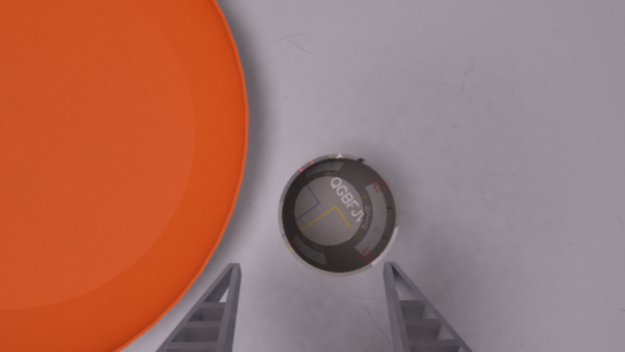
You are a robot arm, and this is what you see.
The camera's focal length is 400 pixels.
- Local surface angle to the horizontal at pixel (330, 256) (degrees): 83
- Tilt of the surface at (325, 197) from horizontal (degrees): 0
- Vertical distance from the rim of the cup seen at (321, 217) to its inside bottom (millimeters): 45
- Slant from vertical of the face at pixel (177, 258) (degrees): 55
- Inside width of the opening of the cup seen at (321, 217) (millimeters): 44
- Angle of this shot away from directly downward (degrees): 4
